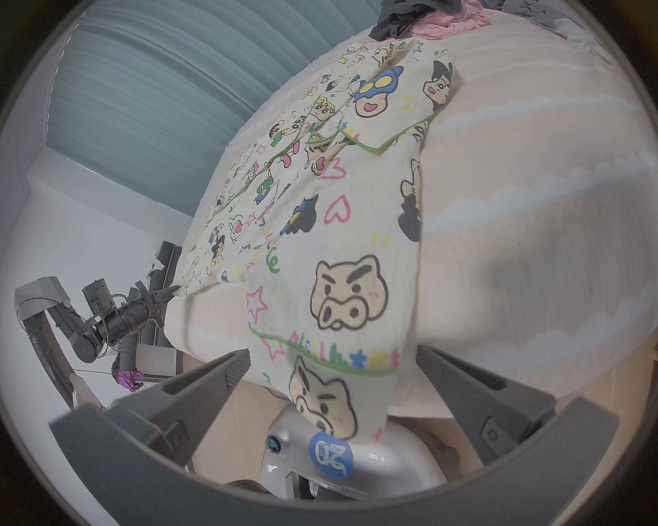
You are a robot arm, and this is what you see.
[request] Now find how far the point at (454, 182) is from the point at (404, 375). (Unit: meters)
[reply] 0.116 meters.
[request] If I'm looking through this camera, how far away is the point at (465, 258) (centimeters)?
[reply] 7.7 centimeters.
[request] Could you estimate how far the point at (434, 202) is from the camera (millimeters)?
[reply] 93 millimeters.
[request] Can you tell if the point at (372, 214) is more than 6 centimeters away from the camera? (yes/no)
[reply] Yes.
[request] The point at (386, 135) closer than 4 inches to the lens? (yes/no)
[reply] No.
